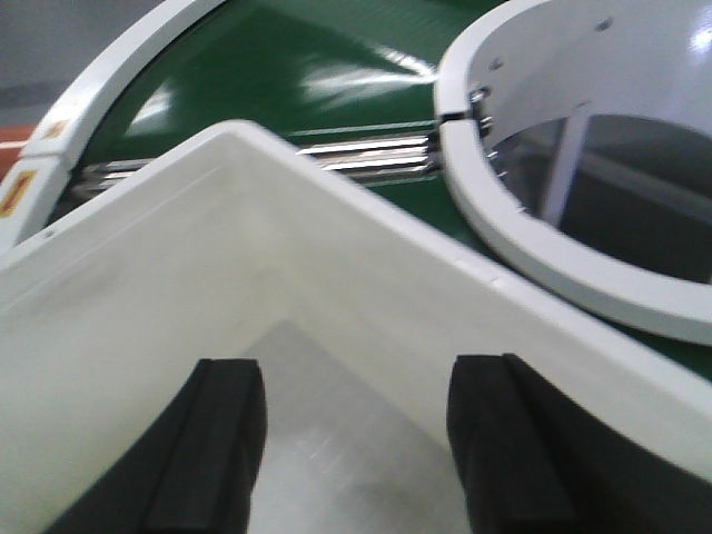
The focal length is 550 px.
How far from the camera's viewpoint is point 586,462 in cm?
7.6

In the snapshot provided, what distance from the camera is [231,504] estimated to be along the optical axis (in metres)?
0.079

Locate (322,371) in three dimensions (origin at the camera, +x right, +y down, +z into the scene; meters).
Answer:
(-0.029, 0.104, 0.482)

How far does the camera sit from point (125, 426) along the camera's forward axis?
416 mm

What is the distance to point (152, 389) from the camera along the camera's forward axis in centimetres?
42.4

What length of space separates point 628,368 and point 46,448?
1.163 ft

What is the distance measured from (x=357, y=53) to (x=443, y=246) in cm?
62.4

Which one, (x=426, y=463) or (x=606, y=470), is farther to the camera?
(x=426, y=463)

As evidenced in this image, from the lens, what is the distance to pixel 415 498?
404 mm

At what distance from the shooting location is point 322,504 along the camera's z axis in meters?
0.409

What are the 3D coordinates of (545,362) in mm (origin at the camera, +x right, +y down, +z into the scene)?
(94, 55, 278)

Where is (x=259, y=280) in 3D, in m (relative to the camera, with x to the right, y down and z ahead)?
(-0.080, 0.024, 0.461)

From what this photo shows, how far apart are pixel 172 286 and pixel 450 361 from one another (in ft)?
0.651

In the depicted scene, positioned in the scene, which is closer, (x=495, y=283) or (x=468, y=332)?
(x=495, y=283)

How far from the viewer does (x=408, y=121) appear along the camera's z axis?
0.762 m

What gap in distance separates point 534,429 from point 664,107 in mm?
1025

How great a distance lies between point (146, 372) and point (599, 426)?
0.385m

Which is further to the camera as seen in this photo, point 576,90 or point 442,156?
point 576,90

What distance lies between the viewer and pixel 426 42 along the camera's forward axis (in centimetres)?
89.6

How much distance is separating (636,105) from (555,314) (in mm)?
856

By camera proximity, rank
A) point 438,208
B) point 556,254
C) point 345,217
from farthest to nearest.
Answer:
1. point 438,208
2. point 556,254
3. point 345,217

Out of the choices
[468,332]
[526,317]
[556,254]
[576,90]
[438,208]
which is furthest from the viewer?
[576,90]

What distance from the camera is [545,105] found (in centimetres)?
89.4
